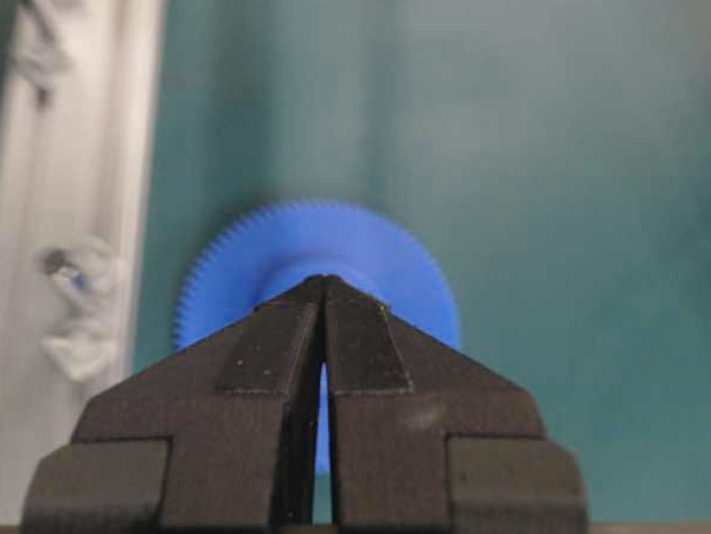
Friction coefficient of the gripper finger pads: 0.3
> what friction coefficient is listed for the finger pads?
0.3
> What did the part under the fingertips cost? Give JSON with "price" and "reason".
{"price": null, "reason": "can't tell, a photo doesn't show what it cost"}
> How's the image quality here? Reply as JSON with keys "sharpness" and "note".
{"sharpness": "soft", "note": "the background is blurry, while the gripper fingers look clearer"}
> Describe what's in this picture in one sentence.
Dark gripper fingers point at a round blue toothed part on a blue-green surface, with a pale metal rail along the left side.
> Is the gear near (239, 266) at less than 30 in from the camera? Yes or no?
Yes
